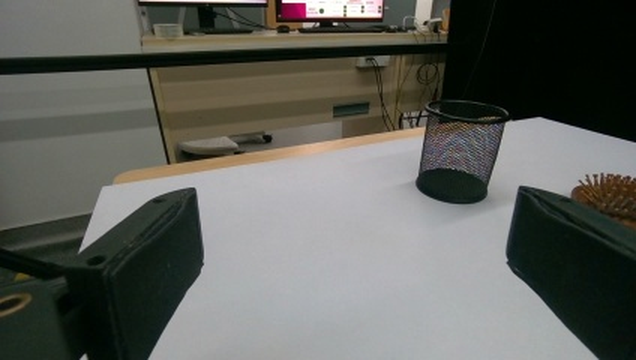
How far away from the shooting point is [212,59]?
3.432 ft

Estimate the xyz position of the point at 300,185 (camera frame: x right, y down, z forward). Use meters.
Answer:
(-0.023, 0.006, 0.412)

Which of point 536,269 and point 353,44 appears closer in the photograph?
point 536,269

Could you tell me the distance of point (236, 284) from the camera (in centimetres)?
25.7

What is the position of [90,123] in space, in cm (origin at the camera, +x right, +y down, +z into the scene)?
(-86.4, -21.4, 122.4)

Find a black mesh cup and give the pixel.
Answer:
[459, 150]

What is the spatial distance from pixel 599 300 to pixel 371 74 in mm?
1687

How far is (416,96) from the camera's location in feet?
5.954

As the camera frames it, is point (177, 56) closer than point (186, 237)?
No

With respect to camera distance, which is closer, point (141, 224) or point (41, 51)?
point (141, 224)

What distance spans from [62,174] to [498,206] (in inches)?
59.00

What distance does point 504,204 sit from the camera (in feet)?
1.206

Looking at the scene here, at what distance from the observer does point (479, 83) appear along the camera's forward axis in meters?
1.469

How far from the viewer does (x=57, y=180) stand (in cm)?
126.0

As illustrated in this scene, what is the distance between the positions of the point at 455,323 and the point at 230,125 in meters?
1.407

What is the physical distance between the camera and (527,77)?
1460 millimetres

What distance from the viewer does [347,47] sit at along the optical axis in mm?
1204

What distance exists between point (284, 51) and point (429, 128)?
35.13 inches
